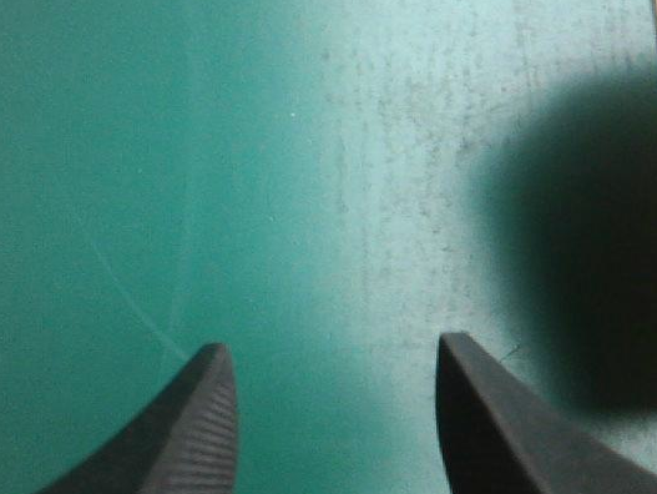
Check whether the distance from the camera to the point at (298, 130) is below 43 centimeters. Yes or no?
yes

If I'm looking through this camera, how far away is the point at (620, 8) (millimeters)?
289 millimeters

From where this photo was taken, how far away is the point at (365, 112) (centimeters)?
28.0 centimeters

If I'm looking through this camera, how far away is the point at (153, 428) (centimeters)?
8.8 centimeters

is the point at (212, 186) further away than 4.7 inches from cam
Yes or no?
yes

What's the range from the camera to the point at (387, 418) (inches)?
10.0 inches

